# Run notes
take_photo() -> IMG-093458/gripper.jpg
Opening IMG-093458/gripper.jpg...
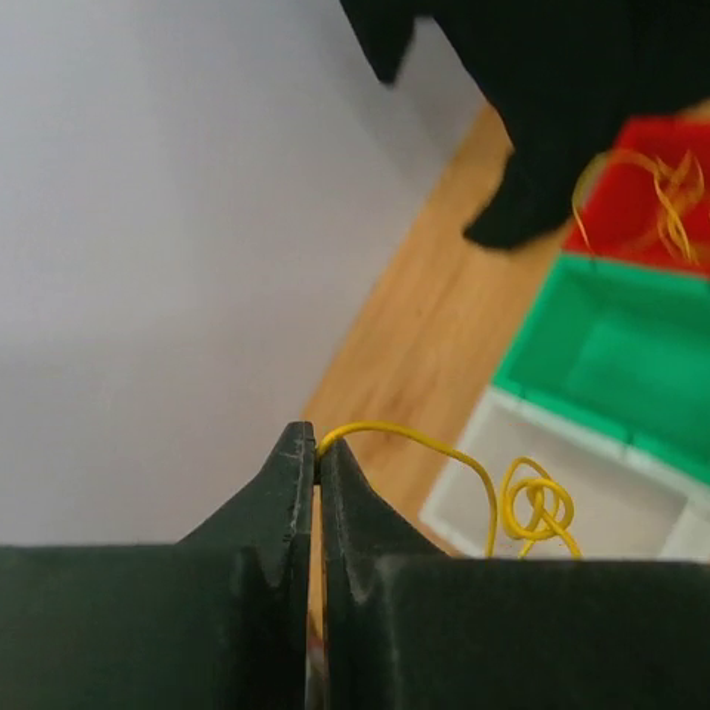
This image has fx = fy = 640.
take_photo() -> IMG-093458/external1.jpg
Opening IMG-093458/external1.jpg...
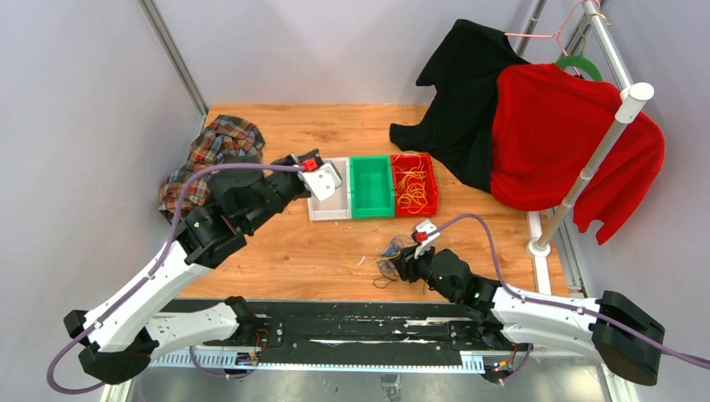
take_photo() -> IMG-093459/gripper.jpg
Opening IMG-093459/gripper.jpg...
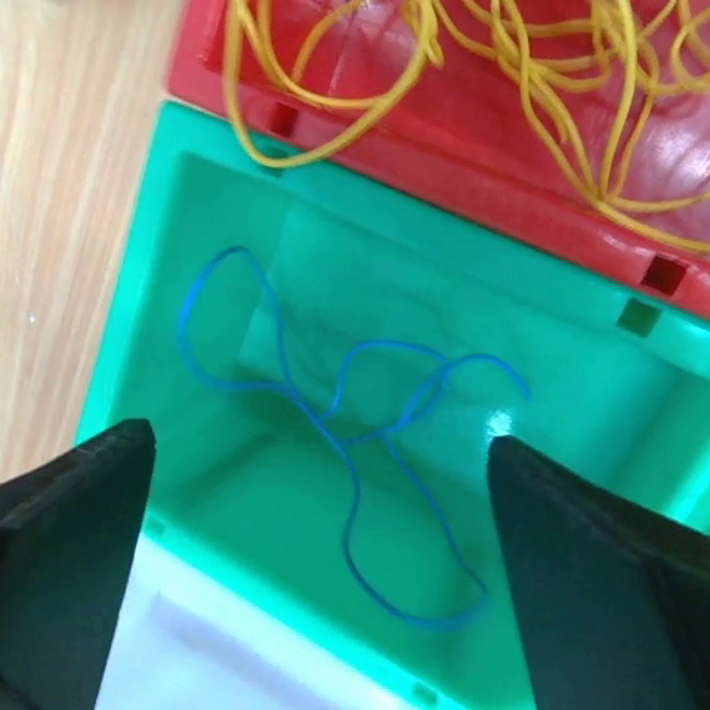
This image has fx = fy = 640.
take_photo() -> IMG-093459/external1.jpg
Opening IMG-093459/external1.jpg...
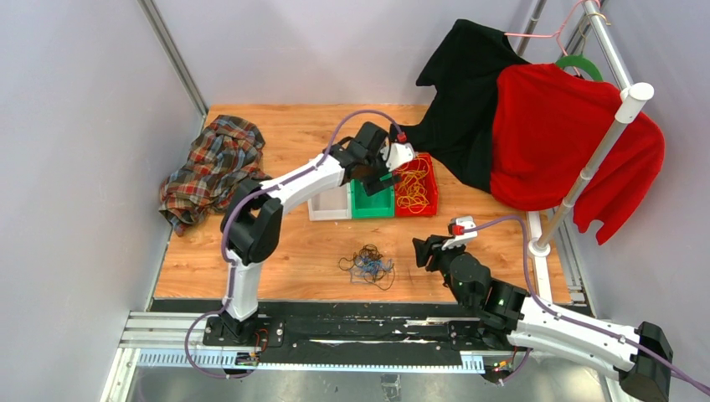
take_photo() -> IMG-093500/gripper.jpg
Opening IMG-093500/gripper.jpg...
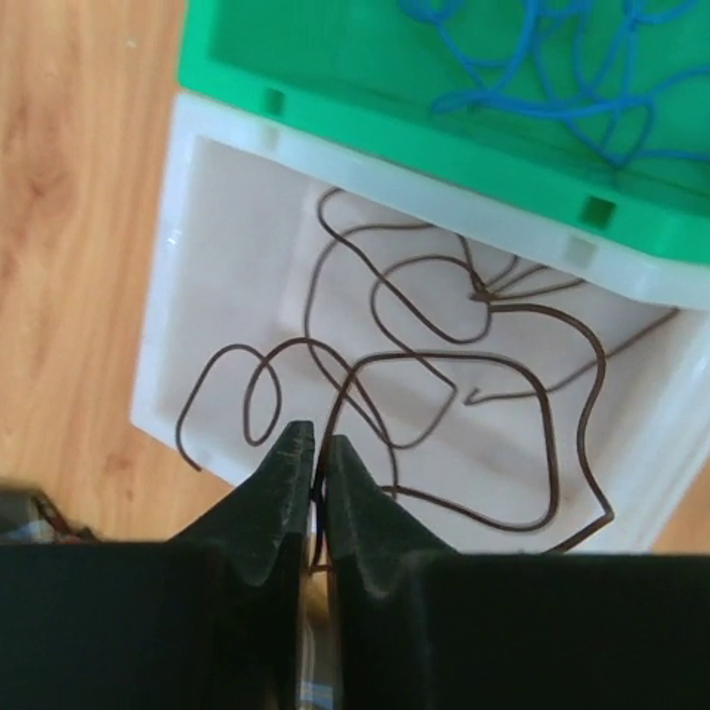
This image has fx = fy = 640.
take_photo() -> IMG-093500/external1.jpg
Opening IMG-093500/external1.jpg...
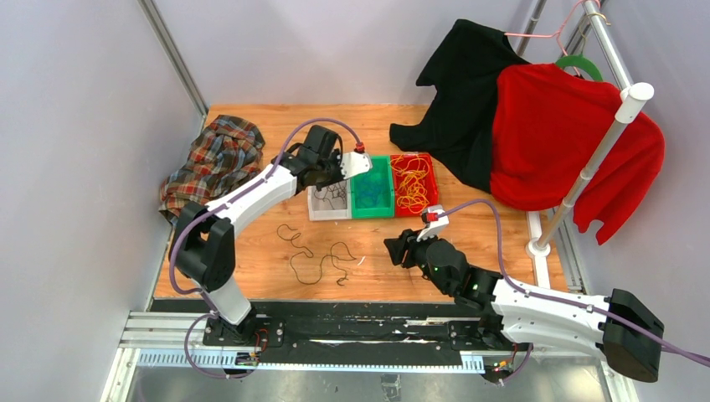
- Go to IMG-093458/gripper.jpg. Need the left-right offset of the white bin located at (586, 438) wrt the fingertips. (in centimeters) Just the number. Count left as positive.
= -17.8
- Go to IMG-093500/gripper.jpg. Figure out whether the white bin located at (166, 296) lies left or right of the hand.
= left
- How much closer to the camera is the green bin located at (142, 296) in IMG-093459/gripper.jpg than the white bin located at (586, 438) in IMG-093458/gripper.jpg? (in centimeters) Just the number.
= 25.9
